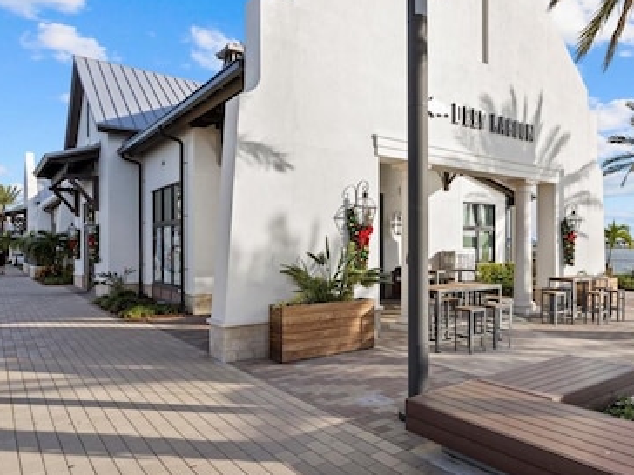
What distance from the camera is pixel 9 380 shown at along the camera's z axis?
7.34 m

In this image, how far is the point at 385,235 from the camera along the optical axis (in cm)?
1474

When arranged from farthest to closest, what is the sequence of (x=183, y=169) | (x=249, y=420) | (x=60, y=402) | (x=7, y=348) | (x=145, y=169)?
1. (x=145, y=169)
2. (x=183, y=169)
3. (x=7, y=348)
4. (x=60, y=402)
5. (x=249, y=420)

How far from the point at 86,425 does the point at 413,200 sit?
3.94 m

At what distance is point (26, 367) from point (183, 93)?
14.7 m

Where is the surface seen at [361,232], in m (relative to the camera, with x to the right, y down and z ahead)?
(0.83, -0.08, 8.51)

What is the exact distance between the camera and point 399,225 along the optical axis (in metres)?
11.5

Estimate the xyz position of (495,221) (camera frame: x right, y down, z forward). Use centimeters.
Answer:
(720, -62, 1850)

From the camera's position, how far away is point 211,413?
5.44 meters

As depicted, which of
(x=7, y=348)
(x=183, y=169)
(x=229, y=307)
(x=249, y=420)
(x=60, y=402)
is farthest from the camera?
(x=183, y=169)

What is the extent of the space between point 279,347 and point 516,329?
4.98 metres

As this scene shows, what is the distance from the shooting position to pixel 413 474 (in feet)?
12.0

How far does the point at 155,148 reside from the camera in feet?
49.5

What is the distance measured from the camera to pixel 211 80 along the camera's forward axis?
9732 mm

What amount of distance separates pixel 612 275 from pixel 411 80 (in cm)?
1311

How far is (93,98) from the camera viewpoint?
60.6 feet

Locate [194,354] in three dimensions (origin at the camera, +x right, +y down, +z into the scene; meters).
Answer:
(-1.88, 1.89, 8.33)

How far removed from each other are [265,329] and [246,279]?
2.82ft

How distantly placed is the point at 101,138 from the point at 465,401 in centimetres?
1658

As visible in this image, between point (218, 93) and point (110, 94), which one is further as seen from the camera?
point (110, 94)

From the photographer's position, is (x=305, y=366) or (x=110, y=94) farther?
(x=110, y=94)

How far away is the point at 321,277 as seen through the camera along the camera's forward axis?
8.26 meters

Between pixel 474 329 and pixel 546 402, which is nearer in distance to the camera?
pixel 546 402
